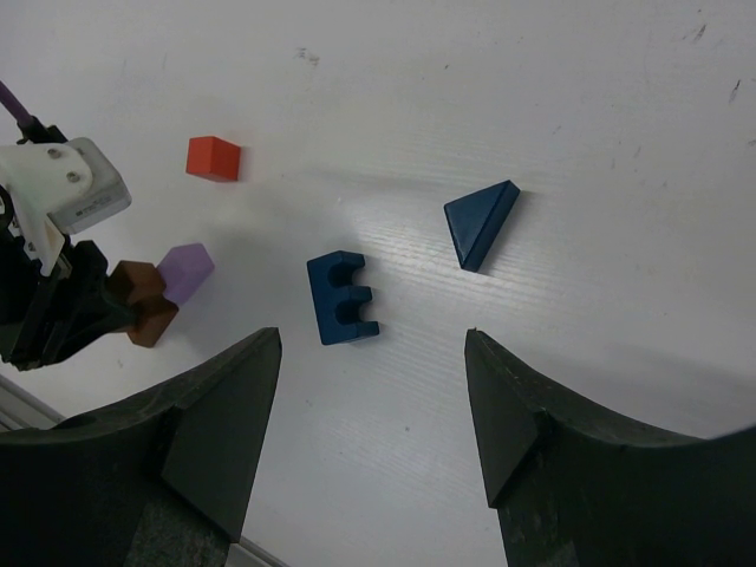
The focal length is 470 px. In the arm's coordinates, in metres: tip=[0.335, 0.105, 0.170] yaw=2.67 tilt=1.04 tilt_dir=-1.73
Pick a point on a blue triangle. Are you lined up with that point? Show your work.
Blue triangle: pixel (476, 217)
Spot straight below the gripper: (496, 332)
Gap right in the picture: about -0.002 m
Gap up in the picture: about 0.065 m
Picture right, in the arm's axes = (cos(yaw), sin(yaw)) = (cos(2.67), sin(2.67)) = (-0.891, 0.454)
Picture up, in the arm's axes = (-sin(yaw), cos(yaw)) = (-0.454, -0.891)
Move = gap right * picture right + gap up * picture up = -0.002 * (-0.891, 0.454) + 0.065 * (-0.454, -0.891) = (-0.028, -0.059) m
Target = tip + move = (0.335, 0.105) + (-0.028, -0.059) = (0.307, 0.046) m
Distance to move = sqrt((-0.028)^2 + (-0.059)^2) = 0.065 m
Lined up (within 0.02 m)? 0.065 >= 0.02, so no
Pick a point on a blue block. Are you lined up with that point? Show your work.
Blue block: pixel (337, 300)
Spot straight below the gripper: (496, 332)
Gap right in the picture: about -0.096 m
Gap up in the picture: about 0.021 m
Picture right, in the arm's axes = (cos(yaw), sin(yaw)) = (cos(2.67), sin(2.67)) = (-0.891, 0.454)
Picture up, in the arm's axes = (-sin(yaw), cos(yaw)) = (-0.454, -0.891)
Move = gap right * picture right + gap up * picture up = -0.096 * (-0.891, 0.454) + 0.021 * (-0.454, -0.891) = (0.076, -0.062) m
Target = tip + move = (0.335, 0.105) + (0.076, -0.062) = (0.411, 0.043) m
Distance to move = sqrt(0.076^2 + (-0.062)^2) = 0.098 m
Lined up (within 0.02 m)? 0.098 >= 0.02, so no
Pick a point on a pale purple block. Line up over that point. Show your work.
Pale purple block: pixel (187, 265)
Spot straight below the gripper: (496, 332)
Gap right in the picture: about -0.251 m
Gap up in the picture: about 0.054 m
Picture right, in the arm's axes = (cos(yaw), sin(yaw)) = (cos(2.67), sin(2.67)) = (-0.891, 0.454)
Picture up, in the arm's axes = (-sin(yaw), cos(yaw)) = (-0.454, -0.891)
Move = gap right * picture right + gap up * picture up = -0.251 * (-0.891, 0.454) + 0.054 * (-0.454, -0.891) = (0.199, -0.162) m
Target = tip + move = (0.335, 0.105) + (0.199, -0.162) = (0.534, -0.057) m
Distance to move = sqrt(0.199^2 + (-0.162)^2) = 0.257 m
Lined up before the move (within 0.02 m)? 0.257 >= 0.02, so no
